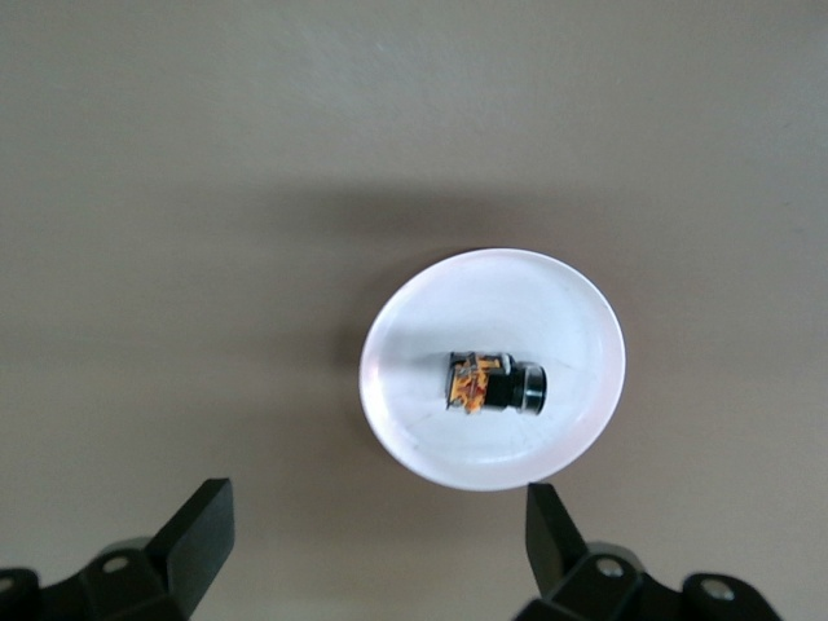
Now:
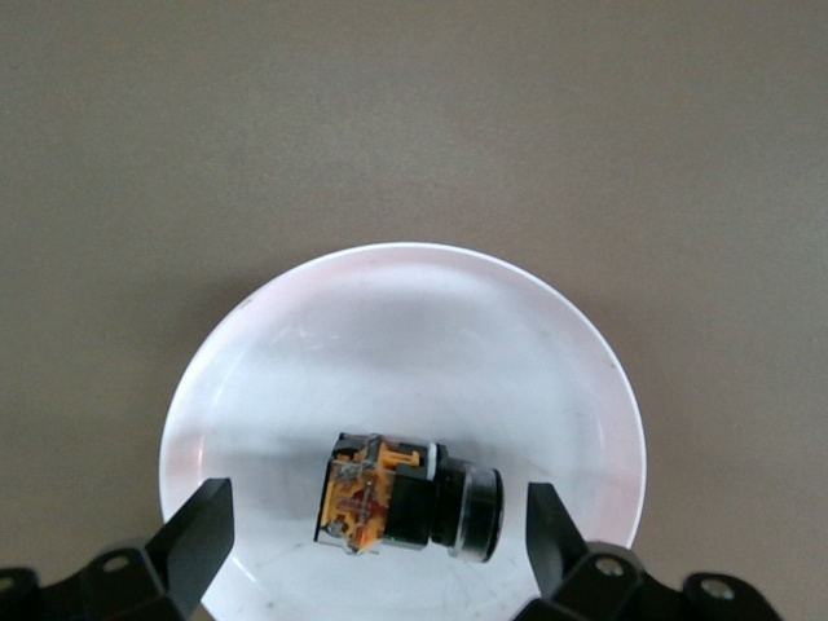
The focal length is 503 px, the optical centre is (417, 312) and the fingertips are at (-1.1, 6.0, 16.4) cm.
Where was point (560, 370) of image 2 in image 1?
[577, 309]
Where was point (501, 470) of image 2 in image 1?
[544, 367]
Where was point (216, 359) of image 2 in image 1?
[388, 313]
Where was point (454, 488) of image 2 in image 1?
[520, 377]
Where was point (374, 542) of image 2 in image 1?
[478, 408]
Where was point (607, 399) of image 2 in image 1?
[603, 325]
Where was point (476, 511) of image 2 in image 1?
[532, 390]
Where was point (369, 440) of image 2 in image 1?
[468, 355]
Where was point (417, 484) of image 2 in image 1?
[501, 377]
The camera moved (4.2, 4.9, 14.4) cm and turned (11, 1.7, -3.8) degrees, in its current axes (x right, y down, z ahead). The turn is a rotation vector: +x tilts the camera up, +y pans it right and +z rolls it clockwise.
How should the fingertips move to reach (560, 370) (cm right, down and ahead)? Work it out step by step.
Same point in image 1: (577, 309)
Lens distortion: small
Without the rotation = (577, 309) rotated by (-11, -1.7, 3.8) degrees = (560, 417)
Disparity in y = 417 − 370 = 47 px
Pixels from centre = 417 − 312 = 105 px
Depth = (focal length × move down − pixels from centre × move ahead) ÷ disparity = (503 × 4.9 − 105 × 14.4) ÷ 47 = (2464.7 − 1512) ÷ 47 = 952.7 ÷ 47 = 20.3 cm
Right of the camera = (x − centre x) × depth ÷ focal length = (560 − 417) × 20.3 ÷ 503 = 5.8 cm
Down from the camera = (y − centre y) × depth ÷ focal length = (370 − 312) × 20.3 ÷ 503 = 2.3 cm
From the fingertips = (right, down, depth) − fingertips = (5.8, 2.3, 20.3) − (-1.1, 6.0, 16.4) = (6.9, -3.7, 3.9) cm
Between the fingers? no
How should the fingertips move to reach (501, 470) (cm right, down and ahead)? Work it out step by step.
Same point in image 1: (544, 367)
Lens distortion: small, but the shift is too small to rely on once the turn is undone
Estimated depth ≈ 21.1 cm
Right of the camera = (x − centre x) × depth ÷ focal length = (501 − 417) × 21.1 ÷ 503 = 3.5 cm
Down from the camera = (y − centre y) × depth ÷ focal length = (470 − 312) × 21.1 ÷ 503 = 6.6 cm
From the fingertips = (right, down, depth) − fingertips = (3.5, 6.6, 21.1) − (-1.1, 6.0, 16.4) = (4.6, 0.6, 4.7) cm
Between the fingers? no
